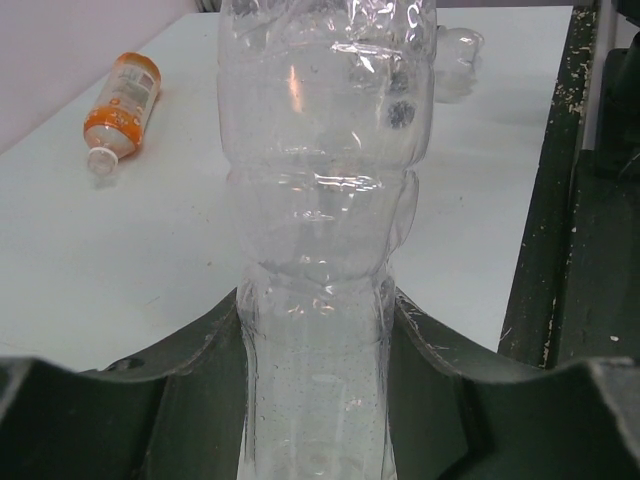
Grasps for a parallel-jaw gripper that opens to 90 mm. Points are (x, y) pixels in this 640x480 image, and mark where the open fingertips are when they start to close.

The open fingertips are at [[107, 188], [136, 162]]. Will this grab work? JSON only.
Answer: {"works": false, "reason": "misses"}

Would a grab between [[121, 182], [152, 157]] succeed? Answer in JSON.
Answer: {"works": false, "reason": "misses"}

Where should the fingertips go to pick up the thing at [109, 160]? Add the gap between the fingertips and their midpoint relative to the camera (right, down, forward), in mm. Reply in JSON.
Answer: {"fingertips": [[95, 183], [125, 158]], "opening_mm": 46, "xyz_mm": [-254, -87, 463]}

